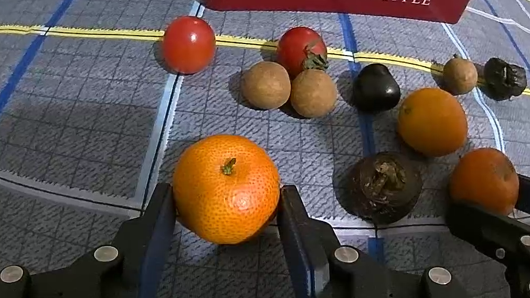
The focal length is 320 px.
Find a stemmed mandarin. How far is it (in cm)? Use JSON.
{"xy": [225, 187], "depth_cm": 10.3}
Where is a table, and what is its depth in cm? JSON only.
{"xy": [12, 120], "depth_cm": 15.4}
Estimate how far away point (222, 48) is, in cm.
19.1
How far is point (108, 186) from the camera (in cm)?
13.6
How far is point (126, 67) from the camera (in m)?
0.179
